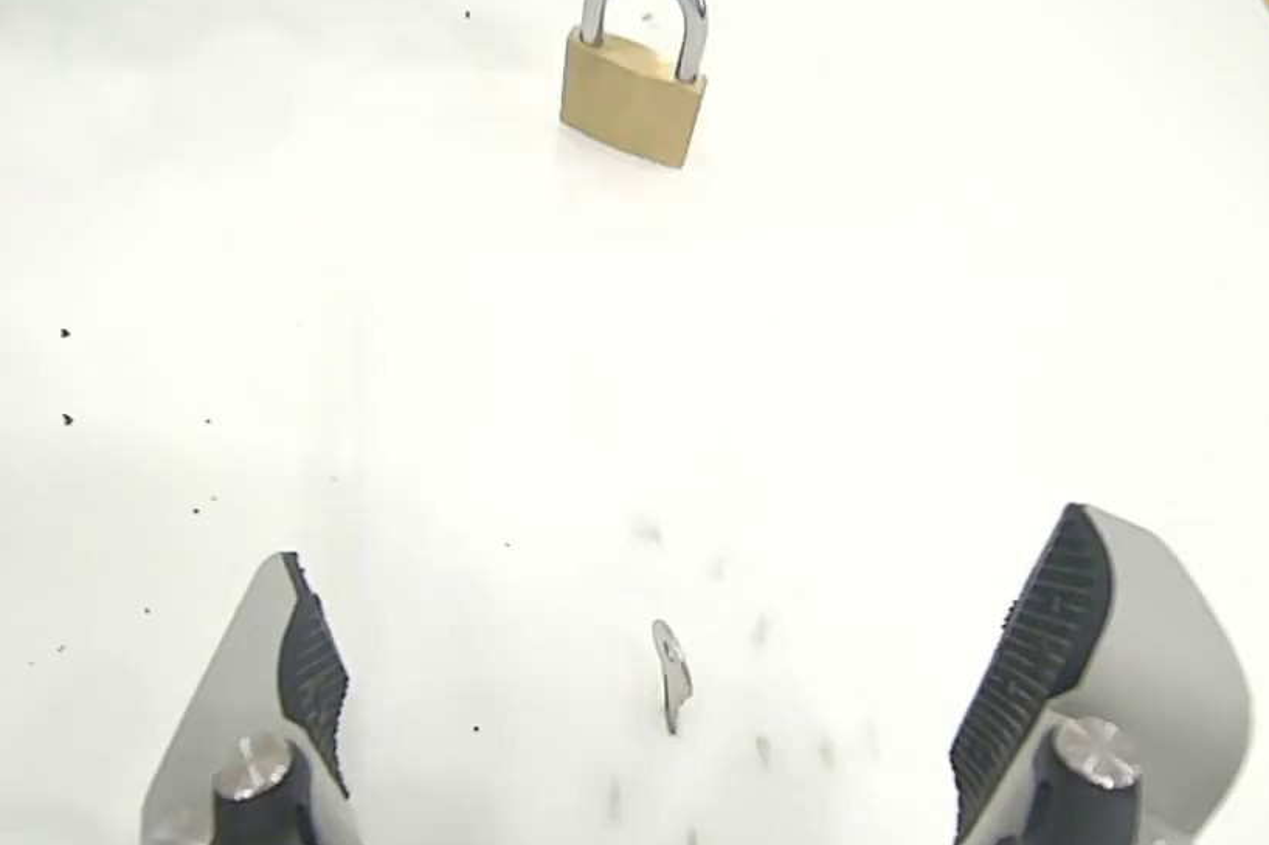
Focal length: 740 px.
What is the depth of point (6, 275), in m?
0.199
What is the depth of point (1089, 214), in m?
0.271
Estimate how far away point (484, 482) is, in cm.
19.7
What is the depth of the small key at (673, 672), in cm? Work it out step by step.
Actual span ≈ 2.3 cm
Endpoints: (667, 624), (680, 714)
Span in pixels = √((680 - 667)² + (714 - 624)²) = 91 px
Depth = focal length × actual span / span in pixels = 740 × 2.3 / 91 = 18.7 cm
